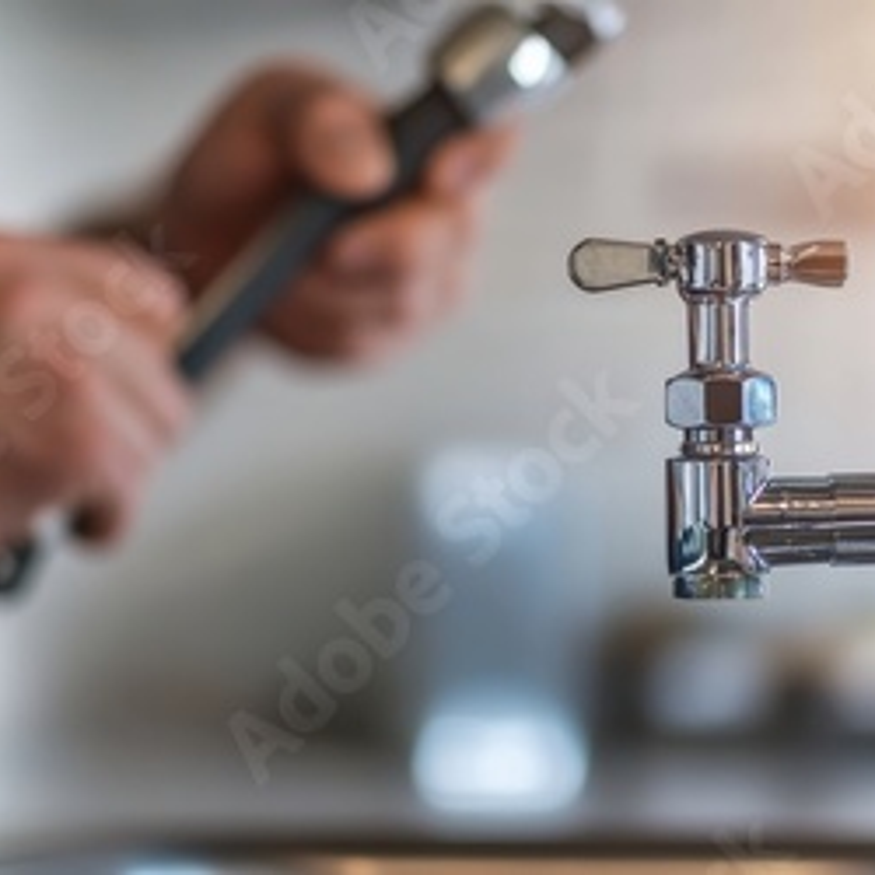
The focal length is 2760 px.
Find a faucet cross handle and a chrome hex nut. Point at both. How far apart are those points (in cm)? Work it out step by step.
Faucet cross handle: at (708, 264), depth ~ 65.0 cm
Chrome hex nut: at (722, 400), depth ~ 64.9 cm
Difference in the image plane ~ 3.2 cm
Depth difference = 65.0 - 64.9 = 0.1 cm
Distance = sqrt(difference in the image plane**2 + depth difference**2) = sqrt(3.2**2 + 0.1**2) = 3.2 cm
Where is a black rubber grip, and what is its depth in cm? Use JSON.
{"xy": [267, 281], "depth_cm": 79.2}
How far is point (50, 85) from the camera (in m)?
0.825
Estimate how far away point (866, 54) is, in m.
0.807
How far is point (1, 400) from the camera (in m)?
0.752
